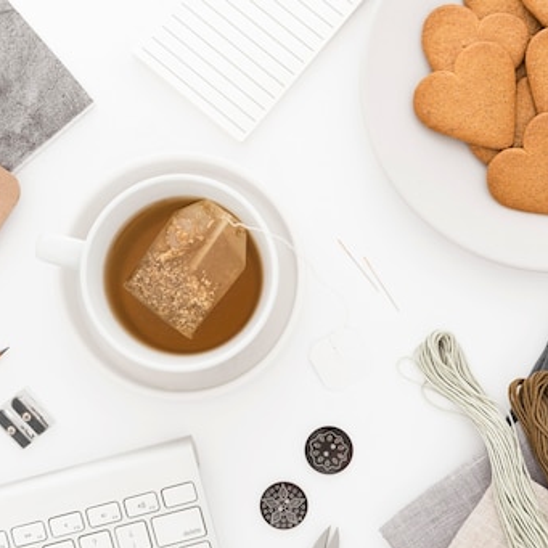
How far is the white ceramic mug from where the picture was taken (cm)? Round it. Number only.
Answer:
68
What is the distance between the camera and the surface at 410,465 (cm)? Round it. Number only.
Answer:
75
The skein of thread located at 505,473 from the surface at 410,465, distance (cm)? Round it. Number only.
Answer:
5
